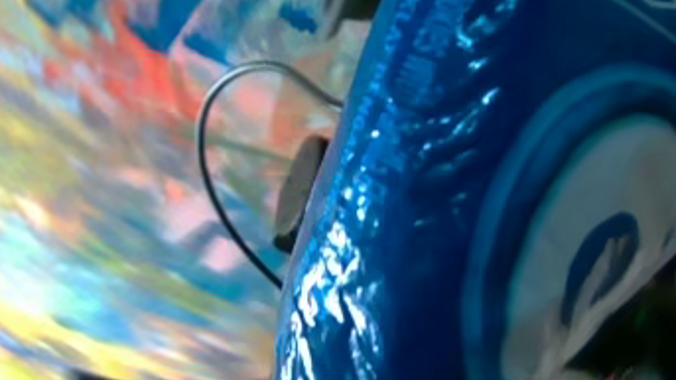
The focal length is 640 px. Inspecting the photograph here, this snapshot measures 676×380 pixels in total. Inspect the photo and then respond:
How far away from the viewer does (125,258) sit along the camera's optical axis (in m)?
1.356

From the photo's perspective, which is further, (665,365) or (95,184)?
(95,184)

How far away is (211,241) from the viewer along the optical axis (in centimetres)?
129.8

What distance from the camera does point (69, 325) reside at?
154.8 cm

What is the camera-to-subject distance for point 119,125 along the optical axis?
1.094 m

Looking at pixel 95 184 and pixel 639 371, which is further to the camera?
pixel 95 184

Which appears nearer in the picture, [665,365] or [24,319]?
[665,365]

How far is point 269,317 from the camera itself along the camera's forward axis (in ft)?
4.845

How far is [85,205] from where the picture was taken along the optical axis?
49.09 inches

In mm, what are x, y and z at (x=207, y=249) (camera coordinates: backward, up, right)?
(-1320, -123, -267)

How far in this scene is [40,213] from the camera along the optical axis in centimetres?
126.9

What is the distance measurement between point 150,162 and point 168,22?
297 millimetres

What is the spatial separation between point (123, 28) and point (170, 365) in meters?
0.988

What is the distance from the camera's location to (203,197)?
121.0 cm

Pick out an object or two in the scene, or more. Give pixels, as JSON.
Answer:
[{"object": "packet", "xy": [550, 156]}]

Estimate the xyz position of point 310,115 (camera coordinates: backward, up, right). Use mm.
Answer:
(-1053, 121, -45)

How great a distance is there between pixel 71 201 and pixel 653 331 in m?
1.092

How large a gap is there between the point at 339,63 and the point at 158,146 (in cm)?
36.5
